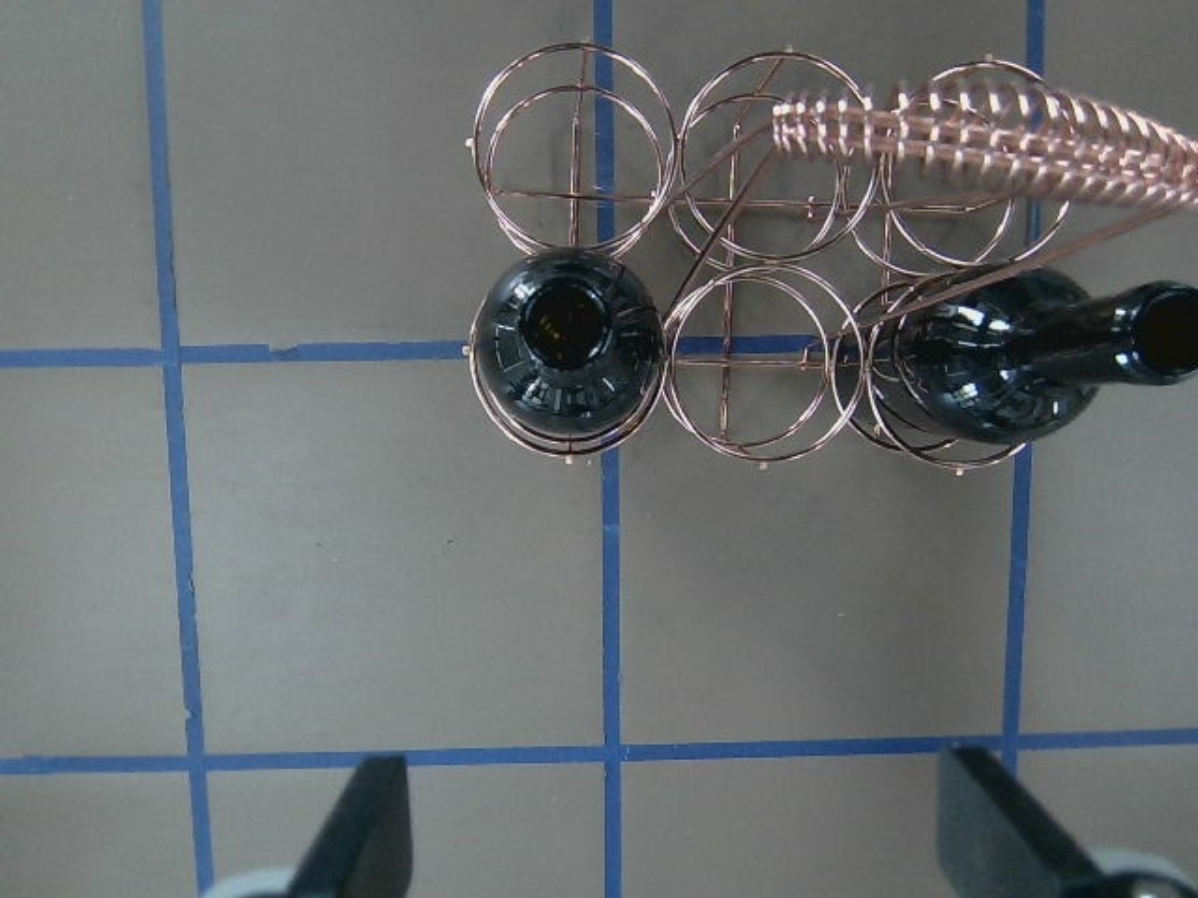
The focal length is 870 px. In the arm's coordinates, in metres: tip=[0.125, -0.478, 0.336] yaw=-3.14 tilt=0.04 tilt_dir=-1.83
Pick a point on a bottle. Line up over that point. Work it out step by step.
Bottle: at (568, 350)
Spot straight below the gripper: (620, 518)
Error right in the picture ≈ -0.021 m
Error up in the picture ≈ 0.082 m
Picture right, in the arm's axes = (cos(yaw), sin(yaw)) = (cos(-3.14), sin(-3.14)) = (-1.000, -0.002)
Picture up, in the arm's axes = (-sin(yaw), cos(yaw)) = (0.002, -1.000)
Move = error right * picture right + error up * picture up = -0.021 * (-1.000, -0.002) + 0.082 * (0.002, -1.000) = (0.021, -0.082) m
Target = tip + move = (0.125, -0.478) + (0.021, -0.082) = (0.146, -0.560) m
Length of the move = sqrt(0.021^2 + (-0.082)^2) = 0.085 m
Already lined up (within 0.02 m)? 0.085 >= 0.02, so no
